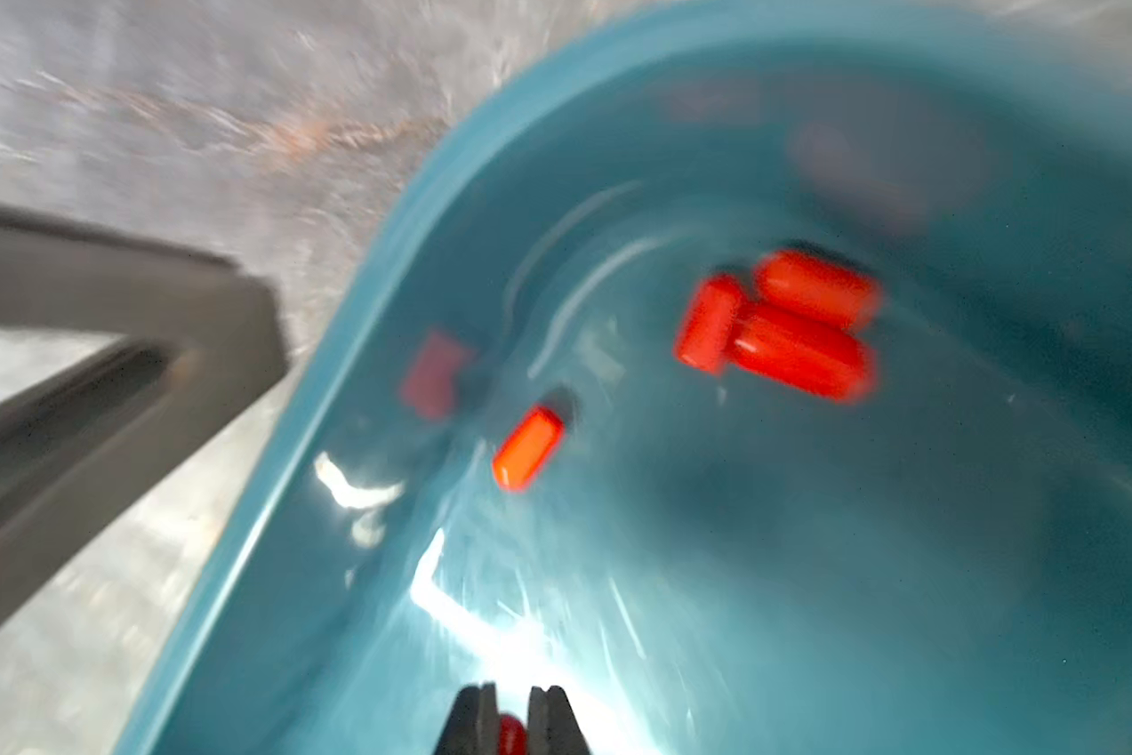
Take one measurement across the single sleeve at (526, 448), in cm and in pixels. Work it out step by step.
Real size ~ 2.0 cm
Edge pixels: (500, 486), (553, 412)
Size in pixels = sqrt((553 - 500)**2 + (486 - 412)**2) = 91 px
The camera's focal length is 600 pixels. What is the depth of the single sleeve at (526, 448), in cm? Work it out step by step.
Depth = focal length * real size / size in pixels = 600 * 2.0 / 91 = 13.2 cm
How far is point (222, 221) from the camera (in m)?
0.15
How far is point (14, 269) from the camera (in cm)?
6.6
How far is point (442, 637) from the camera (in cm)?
14.6
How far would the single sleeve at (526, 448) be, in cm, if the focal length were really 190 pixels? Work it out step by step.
Depth = focal length * real size / size in pixels = 190 * 2.0 / 91 = 4.2 cm
